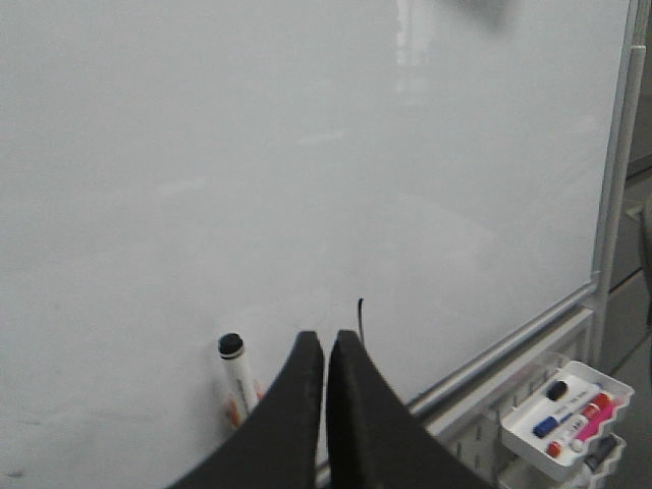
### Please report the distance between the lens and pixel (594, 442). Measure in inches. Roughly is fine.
24 in.

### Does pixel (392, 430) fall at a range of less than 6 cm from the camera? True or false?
False.

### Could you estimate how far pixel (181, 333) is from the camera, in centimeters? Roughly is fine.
29 cm.

